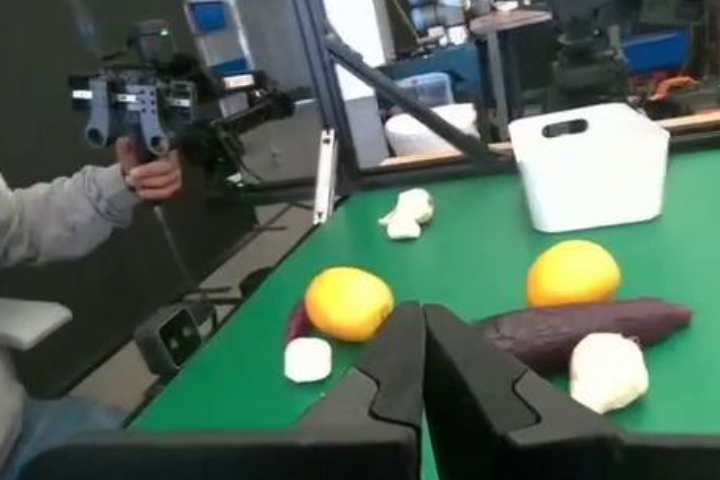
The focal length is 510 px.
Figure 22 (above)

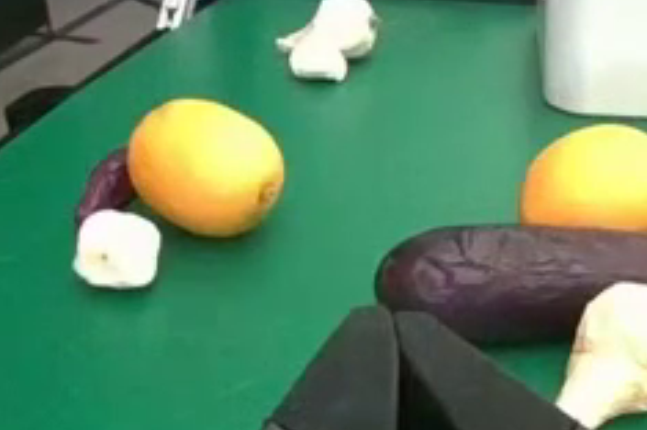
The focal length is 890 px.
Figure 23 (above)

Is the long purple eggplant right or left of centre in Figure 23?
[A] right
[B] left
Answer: [A] right
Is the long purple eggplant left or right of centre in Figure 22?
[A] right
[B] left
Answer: [A] right
